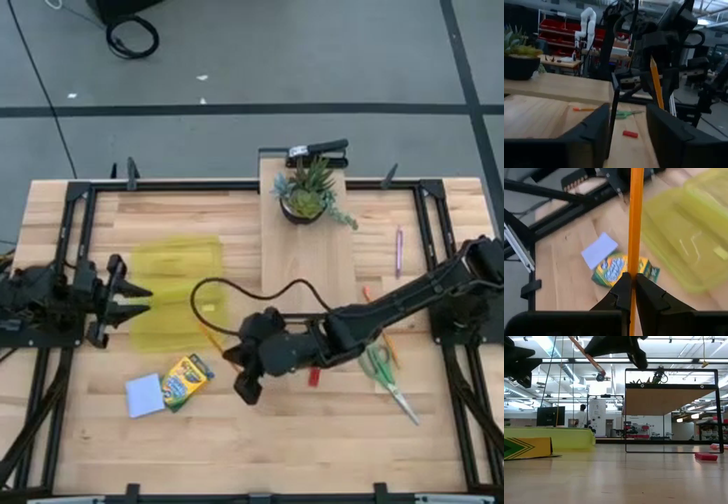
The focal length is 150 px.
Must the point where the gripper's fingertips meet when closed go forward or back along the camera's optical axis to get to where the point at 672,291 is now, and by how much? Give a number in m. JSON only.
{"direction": "forward", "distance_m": 0.152}

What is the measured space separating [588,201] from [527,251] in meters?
0.229

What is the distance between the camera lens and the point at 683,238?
0.306 m

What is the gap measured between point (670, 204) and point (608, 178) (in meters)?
0.213

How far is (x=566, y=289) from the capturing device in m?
0.344

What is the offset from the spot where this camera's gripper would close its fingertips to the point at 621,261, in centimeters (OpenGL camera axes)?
(-0.2, 0.0, -19.3)

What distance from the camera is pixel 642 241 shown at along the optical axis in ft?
1.112

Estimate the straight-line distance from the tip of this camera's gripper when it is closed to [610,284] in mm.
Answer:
181

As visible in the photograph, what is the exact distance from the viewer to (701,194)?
0.350 m

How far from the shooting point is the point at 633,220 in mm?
90

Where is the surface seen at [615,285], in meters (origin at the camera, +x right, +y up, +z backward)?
(0.000, -0.018, -0.084)

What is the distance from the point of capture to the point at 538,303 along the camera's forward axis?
35.1 cm

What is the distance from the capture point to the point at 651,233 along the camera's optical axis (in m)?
0.341

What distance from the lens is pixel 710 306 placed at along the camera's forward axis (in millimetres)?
230

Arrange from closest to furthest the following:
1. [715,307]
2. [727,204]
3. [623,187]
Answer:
[715,307], [727,204], [623,187]

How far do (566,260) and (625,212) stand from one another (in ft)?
0.652

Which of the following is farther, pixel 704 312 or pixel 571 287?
pixel 571 287

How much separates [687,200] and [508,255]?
0.542 m

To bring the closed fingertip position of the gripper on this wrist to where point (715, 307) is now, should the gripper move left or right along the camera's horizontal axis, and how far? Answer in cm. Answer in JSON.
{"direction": "right", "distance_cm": 14.0}

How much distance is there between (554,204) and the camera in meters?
0.569

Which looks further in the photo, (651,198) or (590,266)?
(651,198)

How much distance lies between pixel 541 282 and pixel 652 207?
1.104ft

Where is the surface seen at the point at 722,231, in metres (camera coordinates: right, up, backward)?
(0.205, 0.039, -0.285)

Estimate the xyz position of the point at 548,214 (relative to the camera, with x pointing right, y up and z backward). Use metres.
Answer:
(-0.225, 0.126, -0.513)

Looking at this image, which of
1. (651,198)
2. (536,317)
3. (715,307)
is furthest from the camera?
(651,198)

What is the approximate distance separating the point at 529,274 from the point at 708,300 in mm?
422

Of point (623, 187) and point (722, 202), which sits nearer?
point (722, 202)
